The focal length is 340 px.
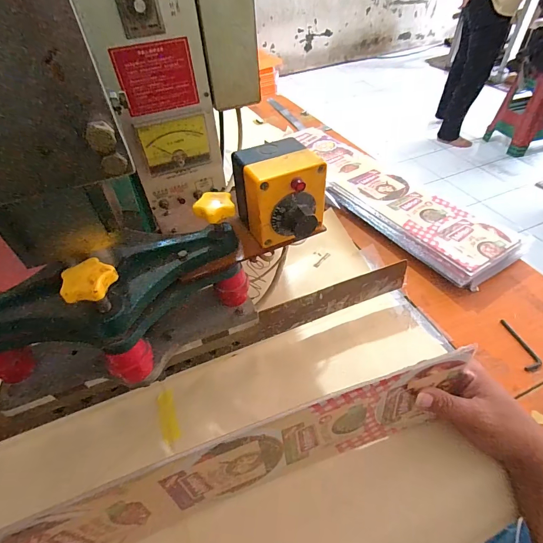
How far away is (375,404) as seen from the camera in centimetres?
33.1

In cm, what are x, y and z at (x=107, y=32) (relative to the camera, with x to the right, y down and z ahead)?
(-18.8, -27.5, 38.2)

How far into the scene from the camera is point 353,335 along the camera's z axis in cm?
47.8

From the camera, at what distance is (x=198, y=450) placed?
276 mm

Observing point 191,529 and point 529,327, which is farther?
point 529,327

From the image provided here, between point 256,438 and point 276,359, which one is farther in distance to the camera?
point 276,359

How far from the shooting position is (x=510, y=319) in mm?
492

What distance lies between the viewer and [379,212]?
2.057ft

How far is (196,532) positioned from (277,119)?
1066 mm

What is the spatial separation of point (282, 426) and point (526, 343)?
0.373 meters

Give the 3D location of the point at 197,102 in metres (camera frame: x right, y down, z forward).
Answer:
(-0.106, -0.241, 0.475)

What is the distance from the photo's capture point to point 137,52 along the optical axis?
0.407 meters

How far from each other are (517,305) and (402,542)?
363 millimetres

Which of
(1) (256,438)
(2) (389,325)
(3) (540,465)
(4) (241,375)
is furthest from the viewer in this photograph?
(2) (389,325)

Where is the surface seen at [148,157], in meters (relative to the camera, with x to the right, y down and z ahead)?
(-0.180, -0.168, 0.490)

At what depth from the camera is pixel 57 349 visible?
0.337 meters

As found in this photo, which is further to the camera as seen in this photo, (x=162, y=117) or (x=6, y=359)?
(x=162, y=117)

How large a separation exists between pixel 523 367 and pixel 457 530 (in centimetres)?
21.6

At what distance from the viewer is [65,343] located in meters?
0.341

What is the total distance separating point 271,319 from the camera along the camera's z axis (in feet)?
1.439

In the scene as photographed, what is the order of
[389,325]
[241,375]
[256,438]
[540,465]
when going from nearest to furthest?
[256,438], [540,465], [241,375], [389,325]

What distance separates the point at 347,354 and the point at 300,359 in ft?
0.214

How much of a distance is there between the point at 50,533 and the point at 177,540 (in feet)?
0.403
